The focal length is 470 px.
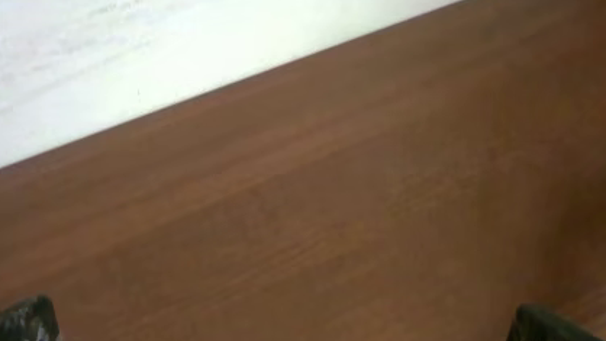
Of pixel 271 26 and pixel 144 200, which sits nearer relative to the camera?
pixel 144 200

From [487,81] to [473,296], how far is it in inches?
10.94

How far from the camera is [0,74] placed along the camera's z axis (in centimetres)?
43.3

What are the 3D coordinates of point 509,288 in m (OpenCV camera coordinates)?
(0.187, 0.106, 0.431)

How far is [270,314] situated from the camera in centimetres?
41.9

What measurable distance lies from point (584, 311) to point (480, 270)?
91mm

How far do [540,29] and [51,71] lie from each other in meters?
0.600

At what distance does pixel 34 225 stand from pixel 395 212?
367mm

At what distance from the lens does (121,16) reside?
446 millimetres

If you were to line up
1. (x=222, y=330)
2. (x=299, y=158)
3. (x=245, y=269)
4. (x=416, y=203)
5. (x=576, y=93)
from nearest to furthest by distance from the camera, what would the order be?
(x=222, y=330) → (x=245, y=269) → (x=416, y=203) → (x=299, y=158) → (x=576, y=93)

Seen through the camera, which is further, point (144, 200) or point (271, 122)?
point (271, 122)

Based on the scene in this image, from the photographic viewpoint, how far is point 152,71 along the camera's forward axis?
1.681 ft

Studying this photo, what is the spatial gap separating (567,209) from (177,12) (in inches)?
17.33

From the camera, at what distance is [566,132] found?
0.530 metres

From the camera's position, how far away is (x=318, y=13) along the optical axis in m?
0.563

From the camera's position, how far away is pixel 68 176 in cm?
50.5

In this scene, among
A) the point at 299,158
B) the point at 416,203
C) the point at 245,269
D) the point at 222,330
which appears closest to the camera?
the point at 222,330

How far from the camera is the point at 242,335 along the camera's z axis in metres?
0.409

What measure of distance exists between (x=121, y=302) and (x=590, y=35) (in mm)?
654

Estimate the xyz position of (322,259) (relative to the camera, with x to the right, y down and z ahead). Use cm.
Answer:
(1.8, 8.3, 44.9)

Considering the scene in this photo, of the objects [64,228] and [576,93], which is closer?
[64,228]

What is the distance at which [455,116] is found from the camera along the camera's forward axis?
1.792 feet

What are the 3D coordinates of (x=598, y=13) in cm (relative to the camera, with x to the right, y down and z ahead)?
(40.8, -21.7, 64.8)
